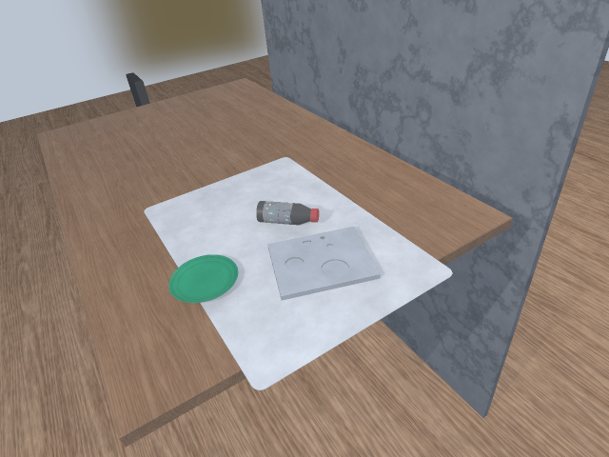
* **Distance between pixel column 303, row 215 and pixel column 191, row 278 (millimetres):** 263 millimetres
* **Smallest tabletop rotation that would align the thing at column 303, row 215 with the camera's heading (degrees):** 73°
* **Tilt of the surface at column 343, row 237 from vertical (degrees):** 90°
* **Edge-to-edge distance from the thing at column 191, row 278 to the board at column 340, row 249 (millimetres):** 67 millimetres
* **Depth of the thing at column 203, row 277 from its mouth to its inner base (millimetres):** 8 millimetres
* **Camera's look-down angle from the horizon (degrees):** 37°
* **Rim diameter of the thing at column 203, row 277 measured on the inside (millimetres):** 128 millimetres
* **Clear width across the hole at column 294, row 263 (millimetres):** 37 millimetres
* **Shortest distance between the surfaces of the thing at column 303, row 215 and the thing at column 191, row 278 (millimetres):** 124 millimetres
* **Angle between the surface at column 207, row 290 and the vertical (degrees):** 88°
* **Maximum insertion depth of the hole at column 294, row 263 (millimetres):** 4 millimetres
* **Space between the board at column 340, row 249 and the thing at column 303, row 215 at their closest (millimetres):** 34 millimetres
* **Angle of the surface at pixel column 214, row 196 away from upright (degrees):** 90°
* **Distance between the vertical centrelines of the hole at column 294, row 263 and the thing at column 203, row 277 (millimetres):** 176 millimetres
